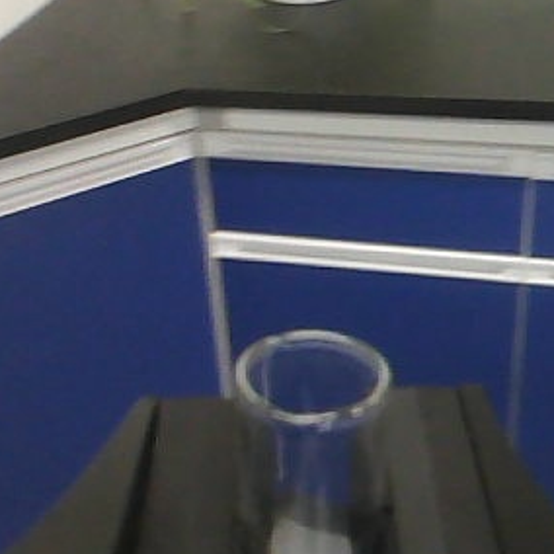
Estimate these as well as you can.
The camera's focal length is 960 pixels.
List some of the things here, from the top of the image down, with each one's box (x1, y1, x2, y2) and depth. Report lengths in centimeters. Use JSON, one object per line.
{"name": "blue kitchen cabinet", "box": [209, 160, 525, 254], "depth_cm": 112.4}
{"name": "blue kitchen cabinet", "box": [224, 261, 519, 417], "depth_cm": 120.9}

